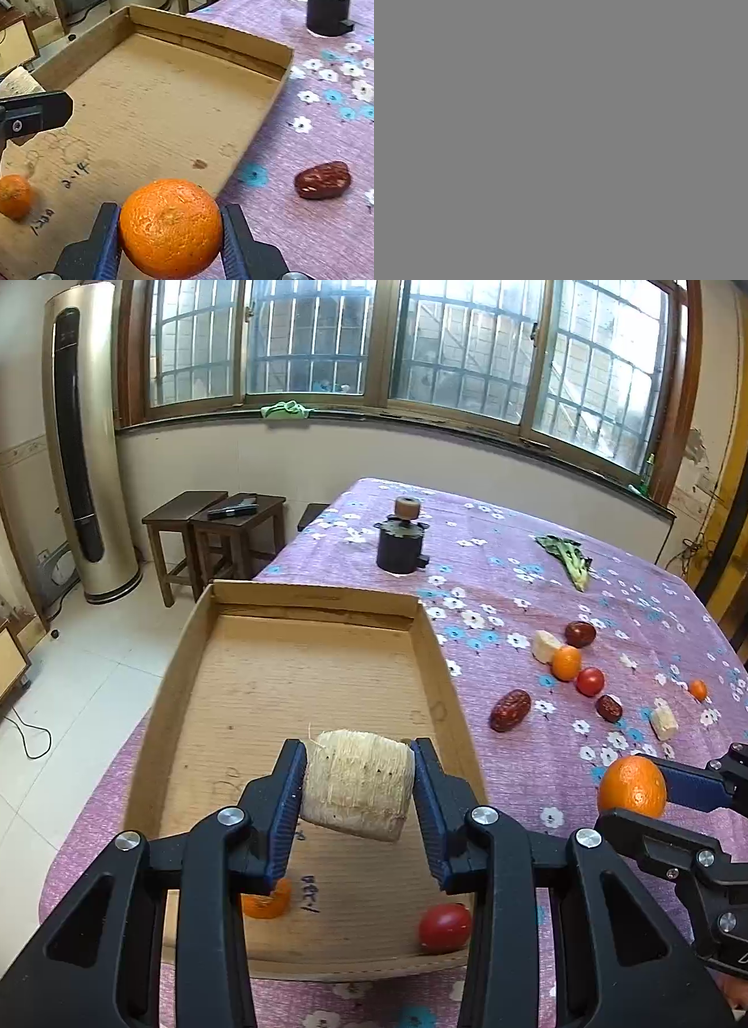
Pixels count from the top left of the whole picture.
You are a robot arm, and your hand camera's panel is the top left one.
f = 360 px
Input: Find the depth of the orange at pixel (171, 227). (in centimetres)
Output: The orange at pixel (171, 227) has a depth from the camera of 10 cm.
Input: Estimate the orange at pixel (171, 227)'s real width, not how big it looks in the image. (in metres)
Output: The true width of the orange at pixel (171, 227) is 0.03 m.
